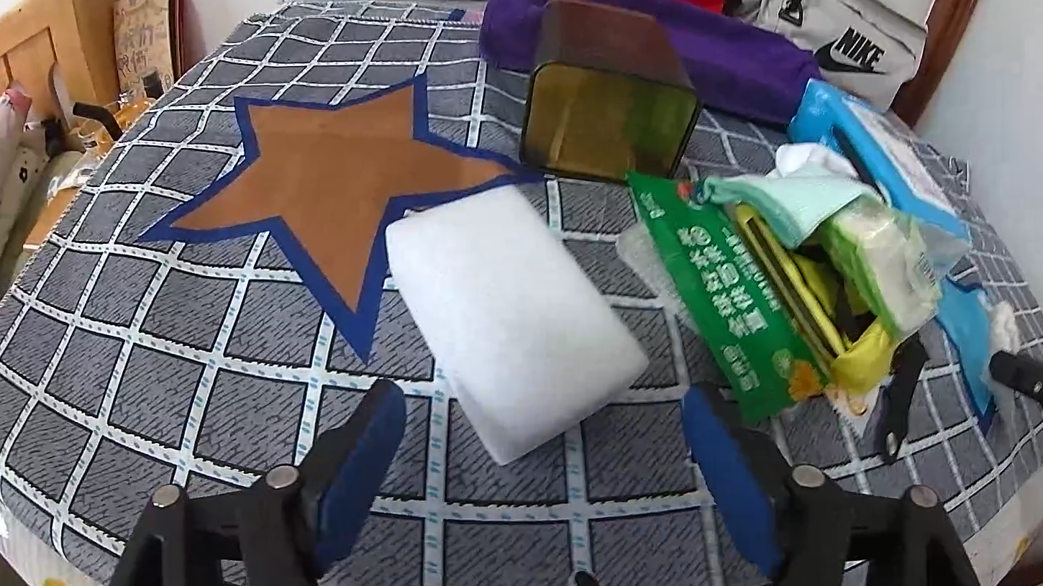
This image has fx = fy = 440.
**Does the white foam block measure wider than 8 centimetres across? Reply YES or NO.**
NO

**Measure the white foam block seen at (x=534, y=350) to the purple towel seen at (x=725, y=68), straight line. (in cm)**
~27.8 centimetres

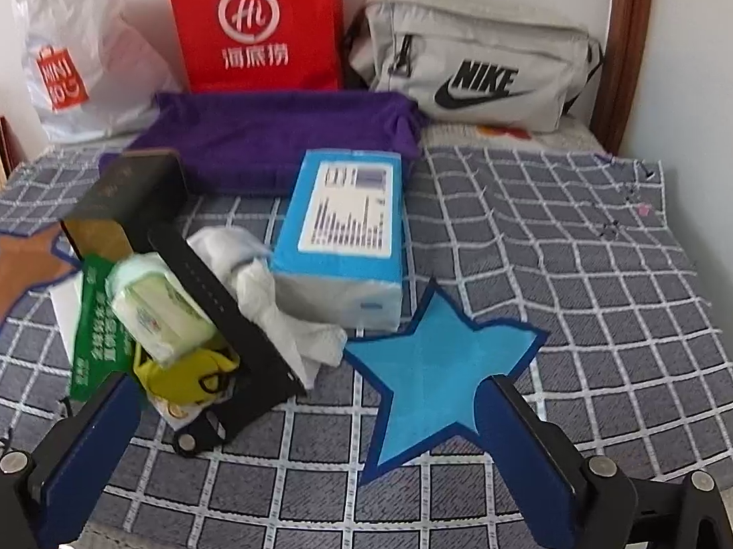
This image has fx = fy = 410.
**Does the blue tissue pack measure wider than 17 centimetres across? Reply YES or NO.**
NO

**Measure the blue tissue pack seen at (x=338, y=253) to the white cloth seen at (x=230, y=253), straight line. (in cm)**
~7.4 centimetres

